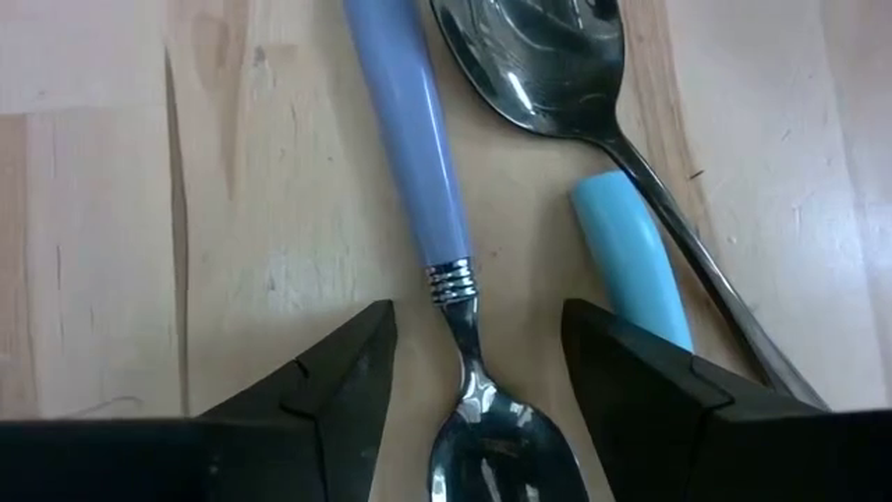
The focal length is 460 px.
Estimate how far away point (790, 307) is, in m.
0.12
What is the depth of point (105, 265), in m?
0.10
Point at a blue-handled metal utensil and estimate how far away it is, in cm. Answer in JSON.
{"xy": [503, 459], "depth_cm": 10.1}
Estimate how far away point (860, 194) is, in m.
0.12
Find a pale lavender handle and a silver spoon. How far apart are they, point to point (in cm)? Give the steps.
Pale lavender handle: at (385, 23), depth ≈ 10.6 cm
Silver spoon: at (537, 48), depth ≈ 10.5 cm
Gap across the image ≈ 3.6 cm
Depth gap = 10.6 - 10.5 = 0.1 cm
Total distance = sqrt(gap across the image^2 + depth gap^2) = sqrt(3.6^2 + 0.1^2) = 3.6 cm
